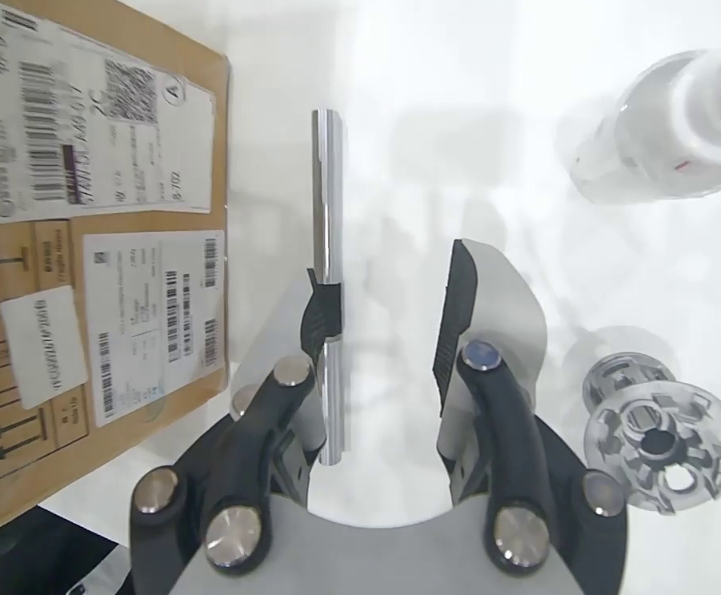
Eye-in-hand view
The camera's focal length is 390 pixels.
**Question:** what is distance of the rod near (327, 193) to the camera
Roughly is fine. Reply in plain English.
**Answer:** That's 0.22 m.

**Question:** Between pixel (339, 424) and pixel (292, 89), what's closest to the camera? Reply in plain English.
**Answer:** Pretty sure it's pixel (292, 89).

**Question:** Which has the lower depth value, pixel (592, 156) or pixel (211, 153)? Reply in plain English.
**Answer:** Pretty sure it's pixel (592, 156).

**Question:** I'd like to know the distance between pixel (292, 89) and the rod near (327, 193). Roughly is fine. Reply in plain English.
**Answer:** Somewhere around 0.07 m.

**Question:** Is pixel (40, 472) more in the foreground than pixel (691, 431)? (Y/N)
**Answer:** N

**Question:** Please report the distance between the lens and pixel (242, 476). Roughly is fine. Reply in plain English.
**Answer:** About 0.07 m from the camera.

